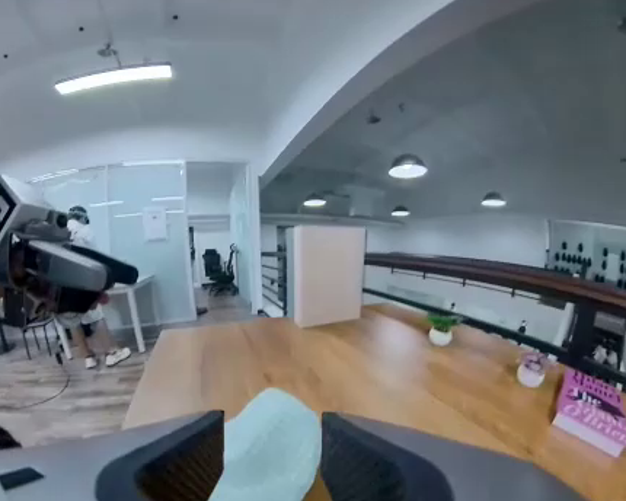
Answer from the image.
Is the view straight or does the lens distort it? Wide-angle, fisheye-like distortion
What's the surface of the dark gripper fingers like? Ridged
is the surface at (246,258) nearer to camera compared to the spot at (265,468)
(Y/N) N
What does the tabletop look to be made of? Wood
